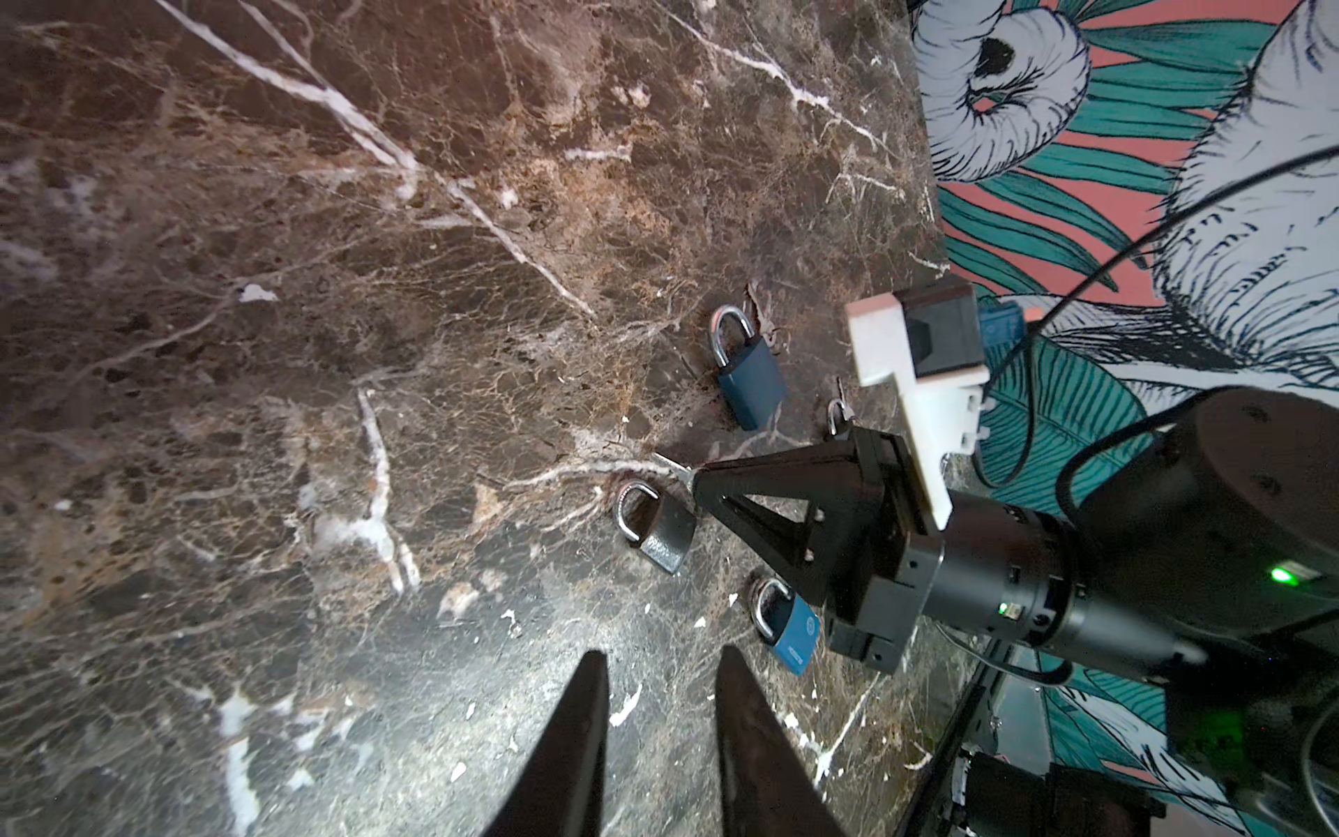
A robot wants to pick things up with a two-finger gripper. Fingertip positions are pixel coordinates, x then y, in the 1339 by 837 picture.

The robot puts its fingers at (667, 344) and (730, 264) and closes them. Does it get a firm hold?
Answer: No

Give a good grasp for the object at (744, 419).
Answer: [[706, 400], [762, 330]]

